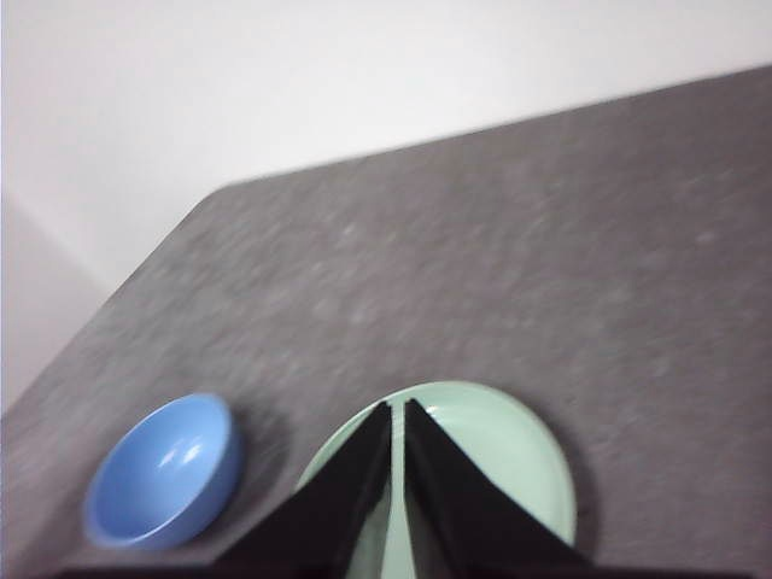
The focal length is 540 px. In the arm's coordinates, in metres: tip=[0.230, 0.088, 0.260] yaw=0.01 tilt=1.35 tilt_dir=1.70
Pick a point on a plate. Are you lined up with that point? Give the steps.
Plate: pixel (506, 452)
Going straight down, the gripper lands: below the picture
Offset right in the picture ≈ -0.029 m
Offset up in the picture ≈ 0.156 m
Picture right, in the arm's axes = (cos(yaw), sin(yaw)) = (cos(0.01), sin(0.01)) = (1.000, 0.010)
Picture up, in the arm's axes = (-sin(yaw), cos(yaw)) = (-0.010, 1.000)
Move = offset right × picture right + offset up × picture up = -0.029 × (1.000, 0.010) + 0.156 × (-0.010, 1.000) = (-0.031, 0.156) m
Target = tip + move = (0.230, 0.088) + (-0.031, 0.156) = (0.199, 0.244) m
Length of the move = √((-0.031)² + 0.156²) = 0.159 m
Lined up (within 0.02 m)? 0.159 ≥ 0.02, so no
